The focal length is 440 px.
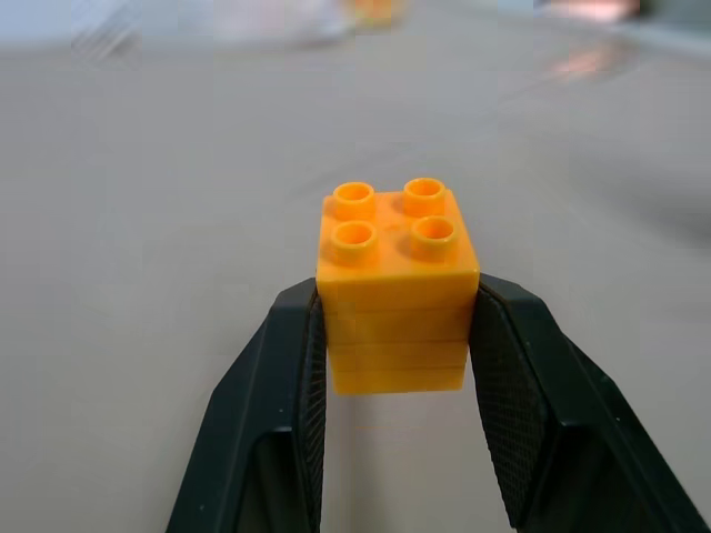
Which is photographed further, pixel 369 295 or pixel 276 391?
pixel 369 295

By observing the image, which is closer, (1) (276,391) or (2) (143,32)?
(1) (276,391)

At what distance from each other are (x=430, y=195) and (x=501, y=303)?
0.097 feet

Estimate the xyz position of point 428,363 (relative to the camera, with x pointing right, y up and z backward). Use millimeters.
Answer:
(17, -22, -99)

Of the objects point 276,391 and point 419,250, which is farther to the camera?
point 419,250

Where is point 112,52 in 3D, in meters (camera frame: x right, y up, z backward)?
(-0.243, 0.216, -0.435)

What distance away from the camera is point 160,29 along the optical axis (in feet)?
1.442

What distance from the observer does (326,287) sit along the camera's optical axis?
0.278 ft

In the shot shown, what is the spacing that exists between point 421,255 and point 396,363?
28mm

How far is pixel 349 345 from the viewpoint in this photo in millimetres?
96

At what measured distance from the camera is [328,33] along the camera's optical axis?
0.482 meters

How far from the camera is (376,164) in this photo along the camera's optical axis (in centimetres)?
28.7

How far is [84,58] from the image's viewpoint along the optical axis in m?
0.450

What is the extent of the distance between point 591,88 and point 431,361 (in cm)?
42.0

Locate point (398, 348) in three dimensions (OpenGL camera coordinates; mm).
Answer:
(9, -18, -96)

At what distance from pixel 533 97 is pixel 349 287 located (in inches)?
14.80

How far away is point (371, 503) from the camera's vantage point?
0.104m

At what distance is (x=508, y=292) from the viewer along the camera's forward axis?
8.0 centimetres

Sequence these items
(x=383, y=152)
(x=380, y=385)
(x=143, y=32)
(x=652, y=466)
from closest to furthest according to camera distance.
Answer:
(x=652, y=466) → (x=380, y=385) → (x=383, y=152) → (x=143, y=32)

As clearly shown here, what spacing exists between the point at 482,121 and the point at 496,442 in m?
0.313

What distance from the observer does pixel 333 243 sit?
85mm

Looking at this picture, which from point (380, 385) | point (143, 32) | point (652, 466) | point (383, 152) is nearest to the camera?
point (652, 466)

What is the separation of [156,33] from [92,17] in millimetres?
80
